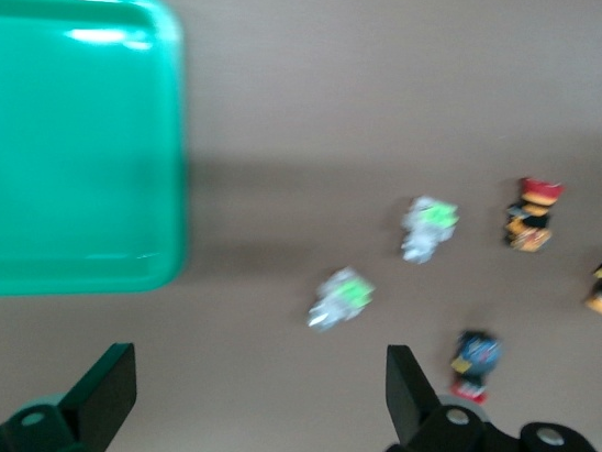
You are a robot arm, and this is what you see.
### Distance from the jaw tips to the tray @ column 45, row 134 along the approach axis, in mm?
229 millimeters from the fingertips.

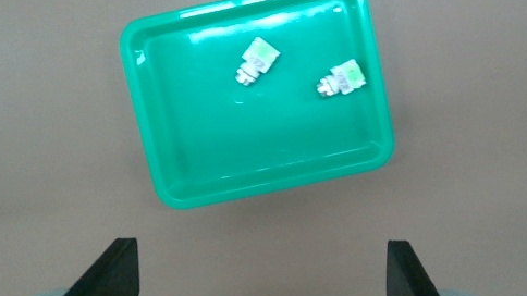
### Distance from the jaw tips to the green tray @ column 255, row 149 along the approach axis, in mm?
432 millimeters from the fingertips.

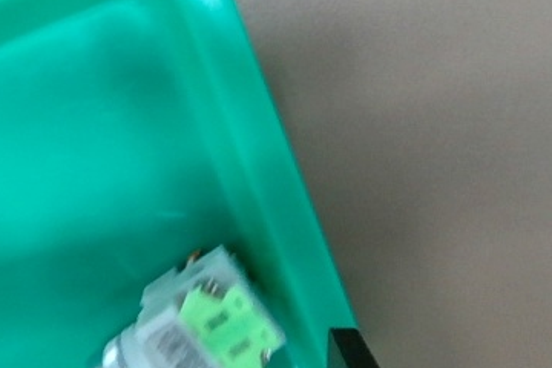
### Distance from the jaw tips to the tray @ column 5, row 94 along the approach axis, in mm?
41 millimeters from the fingertips.

